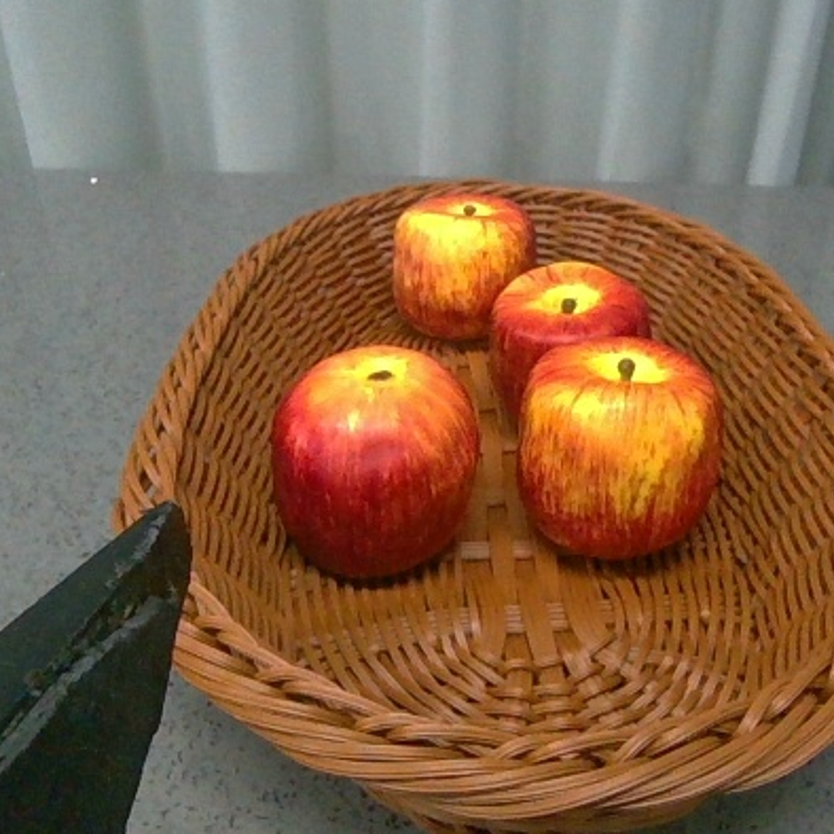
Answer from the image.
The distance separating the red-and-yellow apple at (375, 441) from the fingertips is 0.16 meters.
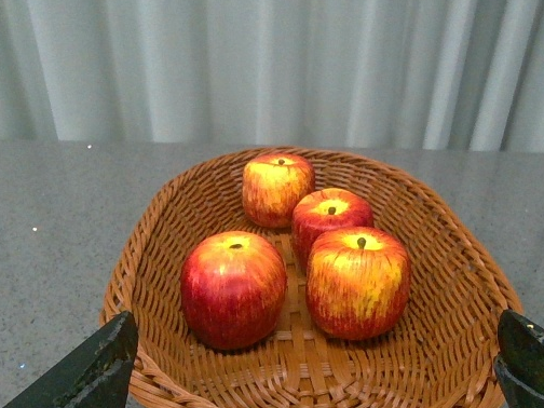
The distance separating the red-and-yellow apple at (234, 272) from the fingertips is 0.16 meters.
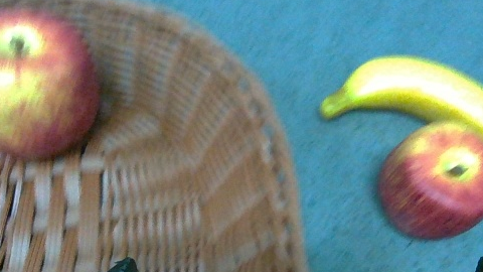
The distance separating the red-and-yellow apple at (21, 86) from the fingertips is 0.16 meters.
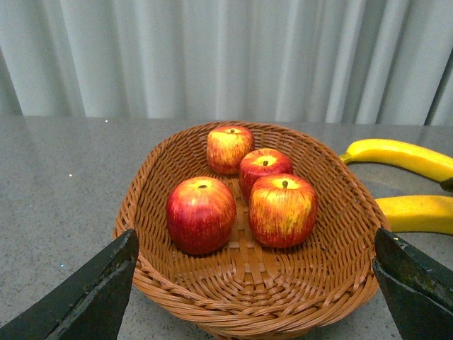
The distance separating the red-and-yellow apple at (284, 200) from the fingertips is 0.16 meters.
